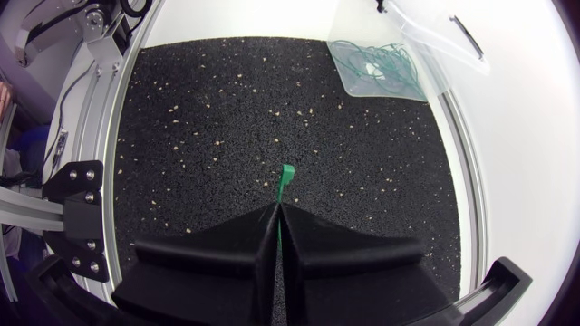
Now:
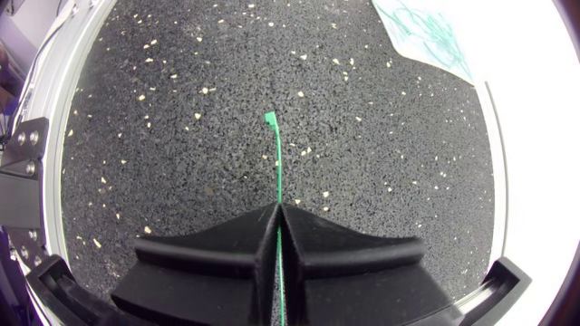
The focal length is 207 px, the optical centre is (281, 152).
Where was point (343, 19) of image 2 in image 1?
[305, 76]
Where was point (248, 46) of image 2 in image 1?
[241, 110]
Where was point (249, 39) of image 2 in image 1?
[241, 104]
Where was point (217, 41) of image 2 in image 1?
[220, 107]
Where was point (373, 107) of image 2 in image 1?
[326, 141]
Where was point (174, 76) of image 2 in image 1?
[196, 133]
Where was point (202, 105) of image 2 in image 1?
[217, 152]
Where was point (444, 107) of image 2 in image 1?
[390, 129]
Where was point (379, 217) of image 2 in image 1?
[335, 213]
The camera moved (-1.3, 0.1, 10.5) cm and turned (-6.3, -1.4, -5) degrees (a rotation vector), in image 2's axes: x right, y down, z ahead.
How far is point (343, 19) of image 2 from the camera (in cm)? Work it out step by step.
Same point in image 1: (305, 76)
Lens distortion: too large to triangulate
Depth ≈ 19.4 cm
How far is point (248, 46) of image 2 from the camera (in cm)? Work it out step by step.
Same point in image 1: (241, 110)
Lens distortion: too large to triangulate
Depth ≈ 16.4 cm
